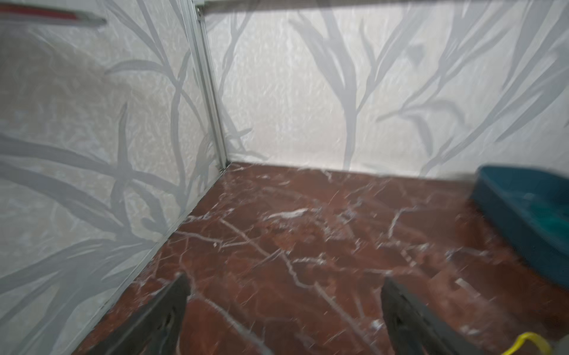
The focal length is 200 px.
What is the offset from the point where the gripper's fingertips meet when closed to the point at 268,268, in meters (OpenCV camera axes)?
(-0.024, 0.092, 0.237)

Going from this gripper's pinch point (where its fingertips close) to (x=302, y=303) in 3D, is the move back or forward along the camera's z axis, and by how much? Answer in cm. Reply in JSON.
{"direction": "forward", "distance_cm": 19.2}

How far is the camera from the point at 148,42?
0.384m

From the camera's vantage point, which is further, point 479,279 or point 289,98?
point 289,98

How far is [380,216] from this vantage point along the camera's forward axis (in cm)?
41.7

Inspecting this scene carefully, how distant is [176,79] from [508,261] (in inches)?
28.05

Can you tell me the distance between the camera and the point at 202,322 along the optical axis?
271 millimetres

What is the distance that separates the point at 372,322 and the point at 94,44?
1.790 ft

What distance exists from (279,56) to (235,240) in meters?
0.412

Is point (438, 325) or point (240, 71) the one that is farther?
point (240, 71)

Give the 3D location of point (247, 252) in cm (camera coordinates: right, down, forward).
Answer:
(-6.4, 12.6, 35.7)

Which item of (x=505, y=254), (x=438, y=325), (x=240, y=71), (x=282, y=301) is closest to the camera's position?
(x=438, y=325)

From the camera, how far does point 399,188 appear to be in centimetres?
48.7

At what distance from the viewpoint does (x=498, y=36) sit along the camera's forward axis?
39.2 centimetres

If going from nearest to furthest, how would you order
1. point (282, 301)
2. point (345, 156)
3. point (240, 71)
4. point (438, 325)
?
point (438, 325) < point (282, 301) < point (240, 71) < point (345, 156)

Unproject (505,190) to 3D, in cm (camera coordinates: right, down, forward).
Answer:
(49.2, 2.8, 44.1)

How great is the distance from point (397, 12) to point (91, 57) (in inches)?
21.69

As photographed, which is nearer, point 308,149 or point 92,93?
point 92,93

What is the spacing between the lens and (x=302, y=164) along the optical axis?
2.052 ft

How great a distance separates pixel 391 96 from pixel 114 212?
0.622 metres

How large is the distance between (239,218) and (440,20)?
1.819 ft

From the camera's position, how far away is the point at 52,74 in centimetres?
25.9

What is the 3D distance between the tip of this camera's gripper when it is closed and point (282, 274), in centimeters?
24.8

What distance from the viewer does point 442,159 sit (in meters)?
0.528

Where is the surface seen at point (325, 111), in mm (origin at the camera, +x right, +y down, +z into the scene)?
(111, -164, 534)

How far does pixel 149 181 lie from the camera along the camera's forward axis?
415 mm

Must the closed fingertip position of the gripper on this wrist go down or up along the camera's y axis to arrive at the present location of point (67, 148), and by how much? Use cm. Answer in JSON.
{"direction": "up", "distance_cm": 8.9}
